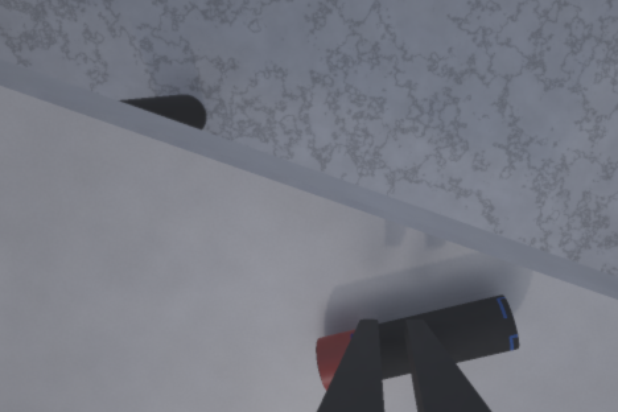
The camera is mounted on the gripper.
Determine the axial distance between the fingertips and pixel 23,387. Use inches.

roughly 0.9 in

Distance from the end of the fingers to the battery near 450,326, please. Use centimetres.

roughly 1.9 cm

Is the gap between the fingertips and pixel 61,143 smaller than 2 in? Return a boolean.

false

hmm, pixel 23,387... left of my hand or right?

left

